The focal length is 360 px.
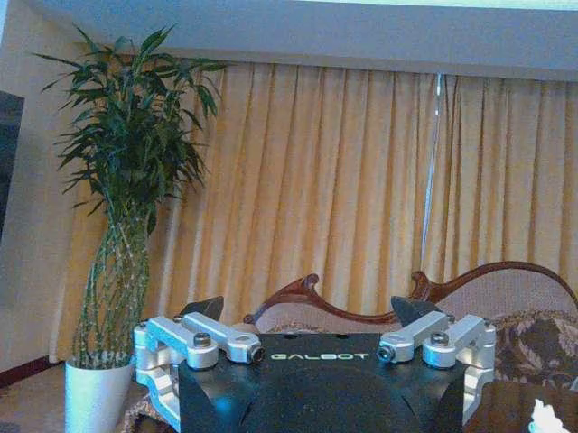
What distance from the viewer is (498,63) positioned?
86.63 inches

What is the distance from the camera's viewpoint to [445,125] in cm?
243.6

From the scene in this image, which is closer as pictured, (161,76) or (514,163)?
(161,76)

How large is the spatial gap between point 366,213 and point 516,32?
1.291 metres

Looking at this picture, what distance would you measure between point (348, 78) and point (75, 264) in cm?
237.0

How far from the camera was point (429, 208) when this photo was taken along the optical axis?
93.52 inches

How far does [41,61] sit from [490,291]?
2.824 metres

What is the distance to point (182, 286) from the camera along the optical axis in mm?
2471

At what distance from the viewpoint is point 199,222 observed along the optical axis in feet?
8.230

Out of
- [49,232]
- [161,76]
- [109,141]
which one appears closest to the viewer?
[109,141]

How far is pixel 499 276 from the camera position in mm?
1806

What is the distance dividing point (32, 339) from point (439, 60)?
3209 millimetres

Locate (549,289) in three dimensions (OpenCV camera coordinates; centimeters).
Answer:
(128.7, 34.0, 175.7)

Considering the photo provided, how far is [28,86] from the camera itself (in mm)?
2099

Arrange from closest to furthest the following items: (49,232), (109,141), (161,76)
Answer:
(109,141) < (161,76) < (49,232)

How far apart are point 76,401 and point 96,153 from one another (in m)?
1.211

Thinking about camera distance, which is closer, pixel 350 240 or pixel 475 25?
pixel 475 25

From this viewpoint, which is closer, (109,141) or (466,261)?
(109,141)

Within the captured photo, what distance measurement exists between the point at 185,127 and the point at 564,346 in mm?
2476

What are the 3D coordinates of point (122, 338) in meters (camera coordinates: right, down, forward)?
(-0.934, 0.652, 1.953)

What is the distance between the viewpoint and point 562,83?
95.04 inches

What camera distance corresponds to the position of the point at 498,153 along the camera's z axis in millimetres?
2411

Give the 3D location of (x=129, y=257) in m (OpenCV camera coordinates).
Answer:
(-0.861, 0.194, 1.886)
